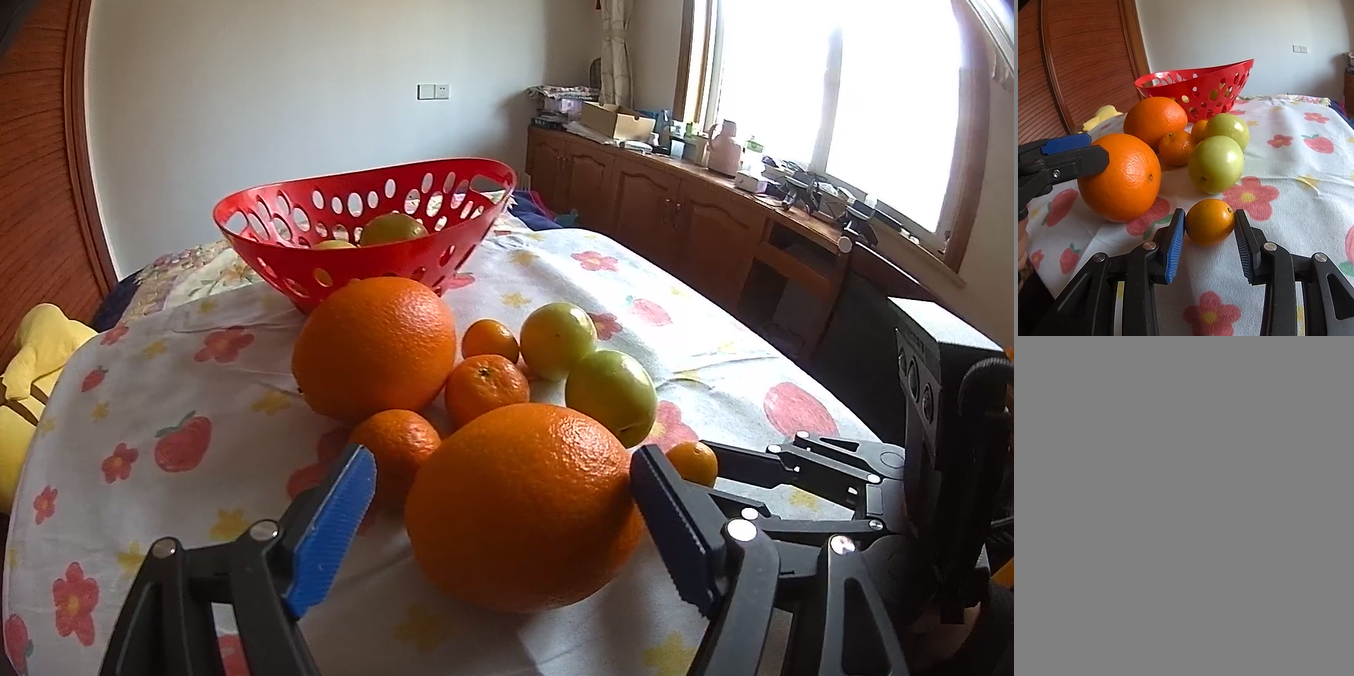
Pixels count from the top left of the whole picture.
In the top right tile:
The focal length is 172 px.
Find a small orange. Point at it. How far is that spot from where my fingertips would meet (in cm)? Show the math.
Where the fingertips would meet: at (1210, 216), depth ≈ 12.9 cm
Small orange: at (1210, 222), depth ≈ 10.4 cm
Ahead = object depth − fingertip depth = 10.4 − 12.9 = -2.5 cm
Right of the fingertips ≈ 0.0 cm
Down from the fingertips ≈ -0.4 cm
Straight-line distance = √(ahead² + right² + down²) = √((-2.5)² + 0.0² + (-0.4)²) = 2.5 cm
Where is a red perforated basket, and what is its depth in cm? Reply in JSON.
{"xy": [1227, 68], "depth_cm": 22.1}
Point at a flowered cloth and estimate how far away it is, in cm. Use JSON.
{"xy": [1311, 157], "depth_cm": 18.0}
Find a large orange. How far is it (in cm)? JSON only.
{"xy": [1121, 180], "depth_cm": 11.2}
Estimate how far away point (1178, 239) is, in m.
0.094
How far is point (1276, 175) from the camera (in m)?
0.168
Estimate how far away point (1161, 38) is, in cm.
167.6
